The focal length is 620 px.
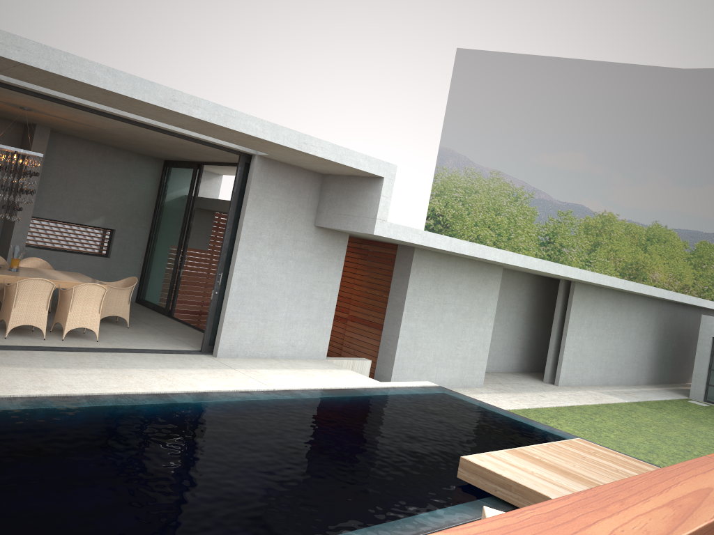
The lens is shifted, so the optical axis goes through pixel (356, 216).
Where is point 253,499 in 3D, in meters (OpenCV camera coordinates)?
(-0.81, 2.21, 4.80)

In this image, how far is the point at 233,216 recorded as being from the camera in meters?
9.88

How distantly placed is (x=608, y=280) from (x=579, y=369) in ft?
12.8

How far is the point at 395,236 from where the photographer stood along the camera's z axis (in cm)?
1002

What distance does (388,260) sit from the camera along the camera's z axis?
44.1 ft

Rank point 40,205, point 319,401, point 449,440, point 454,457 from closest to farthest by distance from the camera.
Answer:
point 454,457
point 449,440
point 319,401
point 40,205

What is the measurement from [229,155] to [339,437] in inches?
221

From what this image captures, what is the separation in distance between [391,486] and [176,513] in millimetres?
2069

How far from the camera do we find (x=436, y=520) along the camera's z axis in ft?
16.6

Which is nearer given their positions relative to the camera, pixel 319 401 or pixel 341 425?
pixel 341 425

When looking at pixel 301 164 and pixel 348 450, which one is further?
pixel 301 164

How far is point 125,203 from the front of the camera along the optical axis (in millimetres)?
13350

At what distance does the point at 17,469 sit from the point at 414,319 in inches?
356

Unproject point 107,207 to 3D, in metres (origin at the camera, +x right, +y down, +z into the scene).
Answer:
(-5.31, -0.18, 13.10)

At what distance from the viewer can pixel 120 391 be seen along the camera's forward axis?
6.94m

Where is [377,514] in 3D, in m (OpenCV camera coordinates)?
(0.17, 2.40, 4.96)

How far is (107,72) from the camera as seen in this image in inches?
263

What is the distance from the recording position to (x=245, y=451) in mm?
5812

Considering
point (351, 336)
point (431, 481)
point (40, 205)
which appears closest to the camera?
point (431, 481)

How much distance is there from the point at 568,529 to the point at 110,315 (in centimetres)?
1061

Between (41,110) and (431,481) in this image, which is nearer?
(431,481)

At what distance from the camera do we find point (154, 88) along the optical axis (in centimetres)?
706

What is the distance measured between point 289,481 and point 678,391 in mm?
20204
